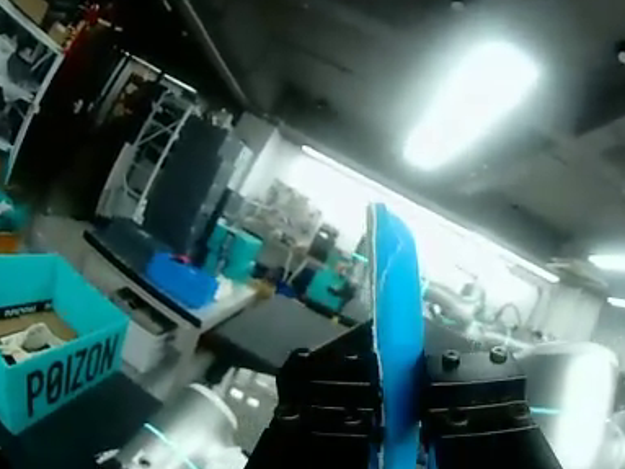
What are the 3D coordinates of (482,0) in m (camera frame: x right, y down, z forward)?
(1.127, -1.677, 1.830)

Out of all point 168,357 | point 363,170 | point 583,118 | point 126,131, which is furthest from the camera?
point 363,170

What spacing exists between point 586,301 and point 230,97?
801.8 cm

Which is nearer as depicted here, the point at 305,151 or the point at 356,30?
the point at 356,30

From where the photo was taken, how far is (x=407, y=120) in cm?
436.3

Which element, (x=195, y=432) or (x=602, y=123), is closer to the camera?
(x=195, y=432)

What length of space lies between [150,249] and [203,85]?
441.6 centimetres

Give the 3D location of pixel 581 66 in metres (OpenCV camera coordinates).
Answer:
(1.930, -1.236, 1.740)

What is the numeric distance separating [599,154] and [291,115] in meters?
5.096

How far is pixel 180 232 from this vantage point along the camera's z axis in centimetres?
177.9

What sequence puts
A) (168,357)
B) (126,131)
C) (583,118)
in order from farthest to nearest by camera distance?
(126,131), (583,118), (168,357)

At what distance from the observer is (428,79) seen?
3.182 m

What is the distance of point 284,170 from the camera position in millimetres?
6347

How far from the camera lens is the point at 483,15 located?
1.952 metres

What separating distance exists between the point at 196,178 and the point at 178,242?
35.2cm

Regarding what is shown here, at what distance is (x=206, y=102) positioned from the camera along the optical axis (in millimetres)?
5319

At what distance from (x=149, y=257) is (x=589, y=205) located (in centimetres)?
462.8

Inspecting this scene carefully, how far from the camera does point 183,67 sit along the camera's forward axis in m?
4.540

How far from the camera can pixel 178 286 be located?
4.830 ft

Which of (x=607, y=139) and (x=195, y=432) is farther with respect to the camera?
(x=607, y=139)

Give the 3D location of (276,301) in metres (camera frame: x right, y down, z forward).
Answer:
(-0.243, 0.431, 2.214)

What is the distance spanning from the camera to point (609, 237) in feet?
12.178

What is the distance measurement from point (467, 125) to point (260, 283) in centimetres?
197.4
